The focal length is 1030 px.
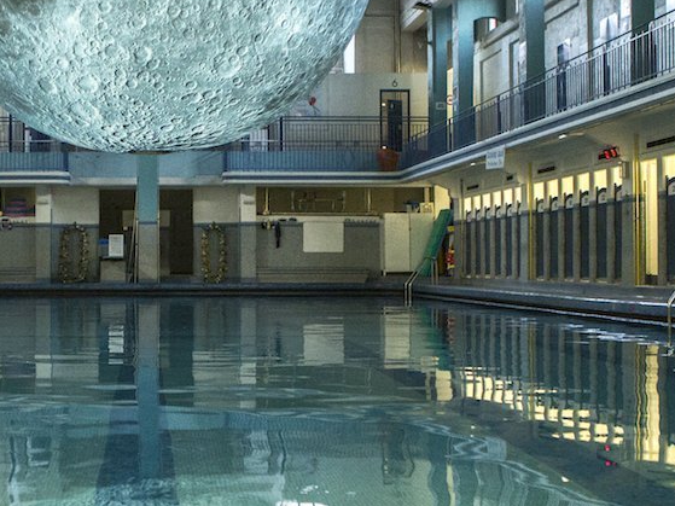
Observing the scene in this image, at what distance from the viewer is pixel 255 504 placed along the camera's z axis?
357cm

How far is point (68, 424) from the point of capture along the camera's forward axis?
5.21 meters

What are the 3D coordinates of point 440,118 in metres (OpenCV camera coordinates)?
(2.90, -3.99, 31.48)

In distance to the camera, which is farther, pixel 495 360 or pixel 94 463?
pixel 495 360

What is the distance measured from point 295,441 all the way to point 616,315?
12.2 meters

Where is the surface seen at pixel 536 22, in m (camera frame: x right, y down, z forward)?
(4.41, -5.28, 24.57)

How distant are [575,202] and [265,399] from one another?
1873cm

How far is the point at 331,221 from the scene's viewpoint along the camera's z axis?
33113 mm

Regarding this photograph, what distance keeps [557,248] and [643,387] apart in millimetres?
17798

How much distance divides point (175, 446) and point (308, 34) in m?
2.35

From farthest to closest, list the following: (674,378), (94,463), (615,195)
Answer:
(615,195) → (674,378) → (94,463)

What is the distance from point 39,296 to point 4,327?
43.4ft

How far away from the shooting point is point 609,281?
22431 mm

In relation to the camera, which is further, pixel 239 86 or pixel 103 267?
pixel 103 267

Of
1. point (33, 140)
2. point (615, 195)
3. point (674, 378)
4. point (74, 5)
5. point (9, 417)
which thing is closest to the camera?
point (74, 5)

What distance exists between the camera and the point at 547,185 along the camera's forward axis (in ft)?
84.2

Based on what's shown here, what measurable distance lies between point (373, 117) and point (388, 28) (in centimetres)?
382

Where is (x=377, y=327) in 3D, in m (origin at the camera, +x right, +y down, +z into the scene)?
(0.48, 1.00, 14.23)

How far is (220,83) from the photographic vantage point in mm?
2966

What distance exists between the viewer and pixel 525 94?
78.4ft

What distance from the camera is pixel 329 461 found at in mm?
4366

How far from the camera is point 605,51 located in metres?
21.8
